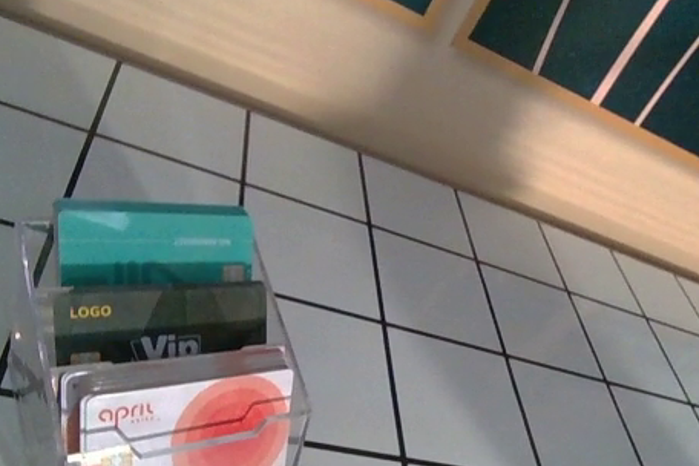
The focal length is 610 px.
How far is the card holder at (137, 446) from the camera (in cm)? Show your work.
Actual size ≈ 11.9 cm
Opposite edges: (13, 385), (304, 385)
Size in the image = 304 - 13 = 291 px
Distance = focal length * actual size / size in the image = 610 * 11.9 / 291 = 24.9 cm
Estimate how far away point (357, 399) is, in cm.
34.5
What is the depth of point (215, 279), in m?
0.278
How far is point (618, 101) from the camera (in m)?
0.565
